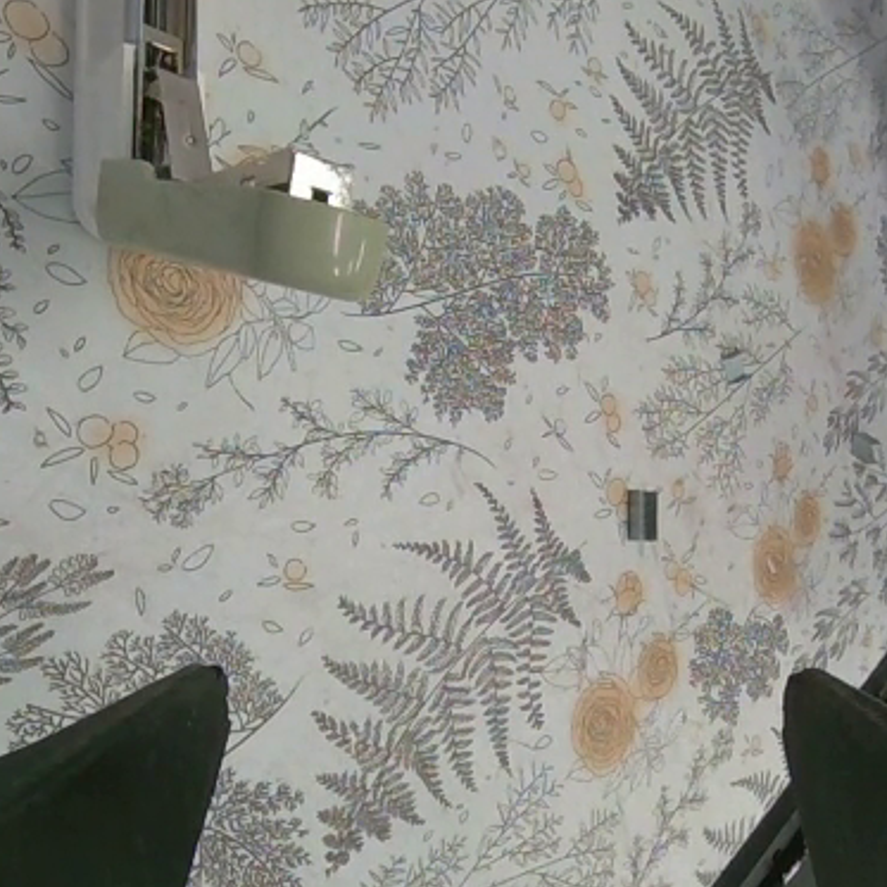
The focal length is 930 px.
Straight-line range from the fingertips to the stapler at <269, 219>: 9.3 centimeters.
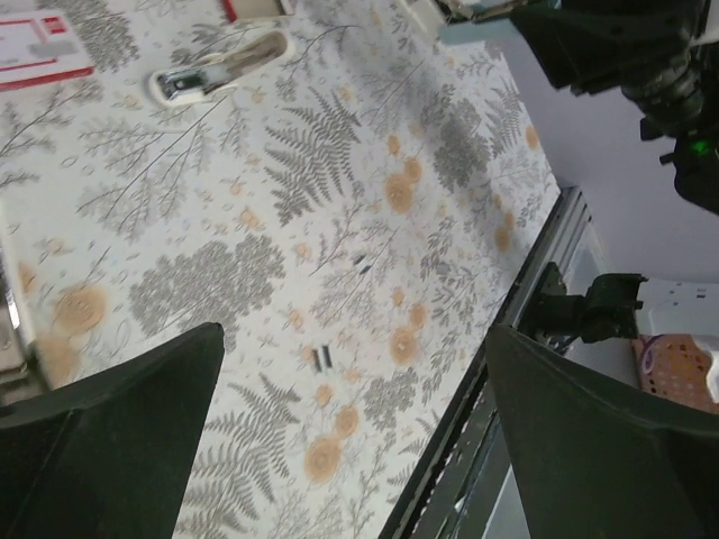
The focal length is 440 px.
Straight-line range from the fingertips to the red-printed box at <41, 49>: 28.0 centimeters.
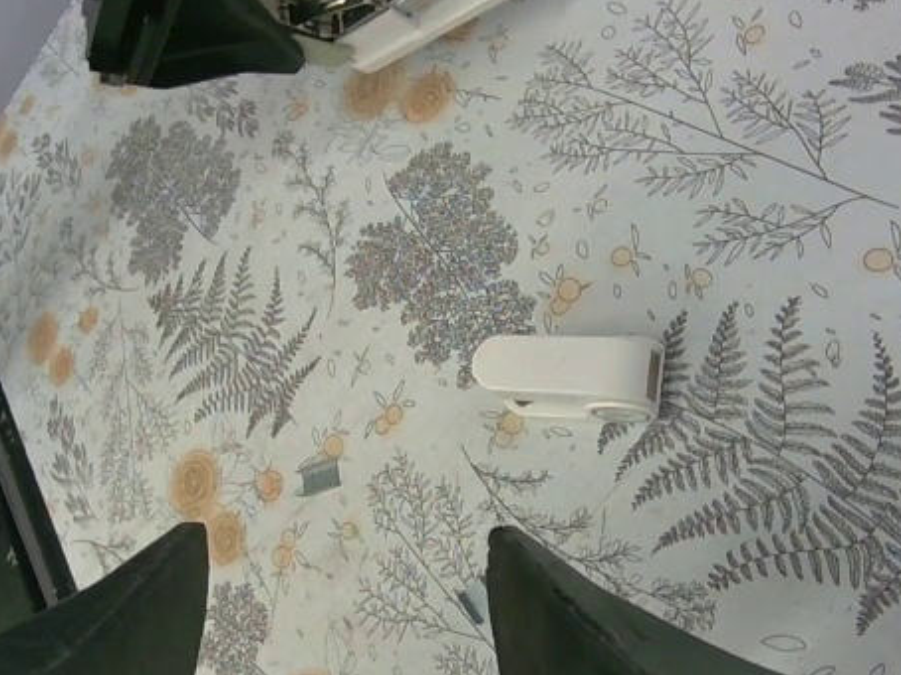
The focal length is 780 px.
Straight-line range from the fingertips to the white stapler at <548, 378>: 15.7 centimeters.
